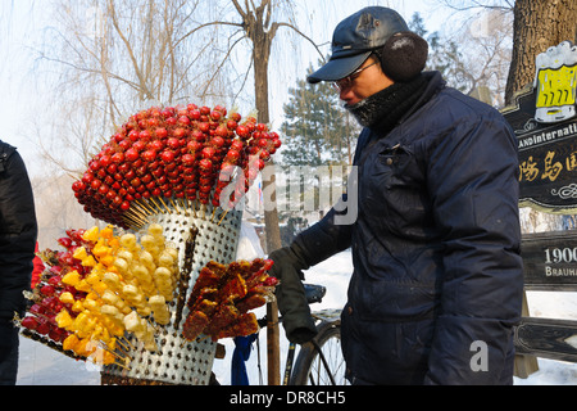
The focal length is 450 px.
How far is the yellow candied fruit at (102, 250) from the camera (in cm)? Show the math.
Edges: (92, 249), (111, 252)
True size ≈ 5.5 cm
Apparent size = √((111 - 92)² + (252 - 249)²) = 19 px
Distance = focal length · true size / apparent size = 450 · 5.5 / 19 = 130.3 cm
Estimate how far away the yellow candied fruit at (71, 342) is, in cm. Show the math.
Edges: (63, 342), (78, 342)
True size ≈ 4.5 cm
Apparent size = 78 - 63 = 15 px
Distance = focal length · true size / apparent size = 450 · 4.5 / 15 = 135.0 cm
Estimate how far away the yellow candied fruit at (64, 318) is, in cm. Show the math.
Edges: (66, 310), (66, 329)
True size ≈ 5.5 cm
Apparent size = 329 - 310 = 19 px
Distance = focal length · true size / apparent size = 450 · 5.5 / 19 = 130.3 cm
